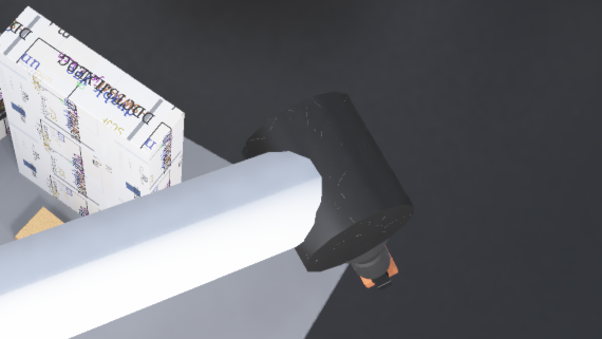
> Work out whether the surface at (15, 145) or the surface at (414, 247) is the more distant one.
The surface at (414, 247).
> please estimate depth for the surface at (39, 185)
1.71 m.
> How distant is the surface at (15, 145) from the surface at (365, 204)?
0.64 m.
